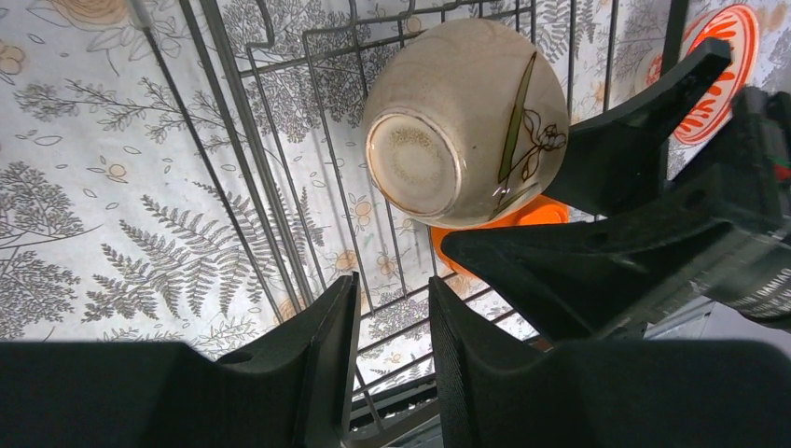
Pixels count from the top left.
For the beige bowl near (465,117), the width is 10.0 centimetres.
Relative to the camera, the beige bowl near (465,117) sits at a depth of 17.8 centimetres.
